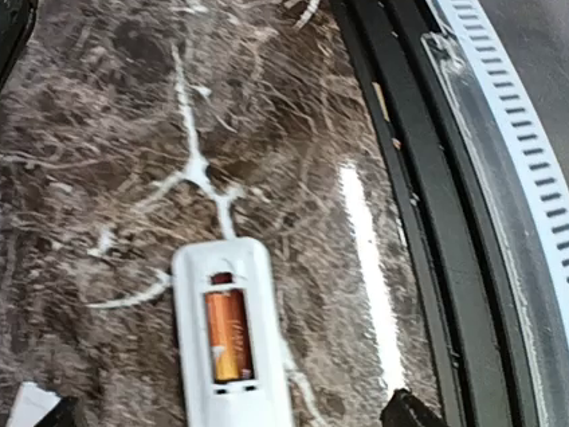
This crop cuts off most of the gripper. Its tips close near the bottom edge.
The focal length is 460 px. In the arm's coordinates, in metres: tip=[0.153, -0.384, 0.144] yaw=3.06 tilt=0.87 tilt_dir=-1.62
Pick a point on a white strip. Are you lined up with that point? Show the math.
White strip: pixel (564, 247)
Where the gripper would land, going straight down: (247, 402)
Error right in the image ≈ 0.199 m
Error up in the image ≈ 0.065 m
Image right, in the arm's axes = (cos(yaw), sin(yaw)) = (cos(3.06), sin(3.06)) = (-0.997, 0.082)
Image up, in the arm's axes = (-sin(yaw), cos(yaw)) = (-0.082, -0.997)
Move = error right * image right + error up * image up = 0.199 * (-0.997, 0.082) + 0.065 * (-0.082, -0.997) = (-0.204, -0.048) m
Target = tip + move = (0.153, -0.384) + (-0.204, -0.048) = (-0.051, -0.432) m
Length of the move = sqrt((-0.204)^2 + (-0.048)^2) = 0.210 m
Lined up (within 0.02 m)? 0.210 >= 0.02, so no
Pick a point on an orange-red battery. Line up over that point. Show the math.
Orange-red battery: pixel (227, 309)
Where the gripper would land, going straight down: (247, 402)
Error right in the image ≈ -0.009 m
Error up in the image ≈ 0.045 m
Image right, in the arm's axes = (cos(yaw), sin(yaw)) = (cos(3.06), sin(3.06)) = (-0.997, 0.082)
Image up, in the arm's axes = (-sin(yaw), cos(yaw)) = (-0.082, -0.997)
Move = error right * image right + error up * image up = -0.009 * (-0.997, 0.082) + 0.045 * (-0.082, -0.997) = (0.005, -0.046) m
Target = tip + move = (0.153, -0.384) + (0.005, -0.046) = (0.158, -0.430) m
Length of the move = sqrt(0.005^2 + (-0.046)^2) = 0.046 m
Already lined up (within 0.02 m)? 0.046 >= 0.02, so no
